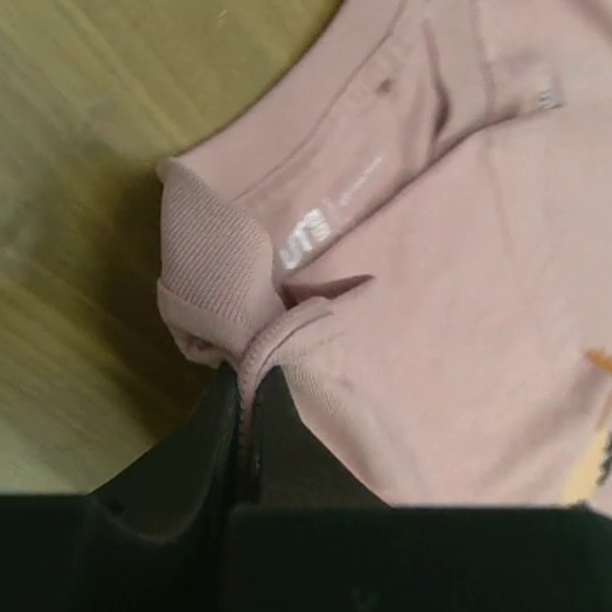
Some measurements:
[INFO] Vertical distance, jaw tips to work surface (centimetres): 4.8
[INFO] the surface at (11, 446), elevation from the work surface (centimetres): 0.0
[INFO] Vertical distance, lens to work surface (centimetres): 16.4
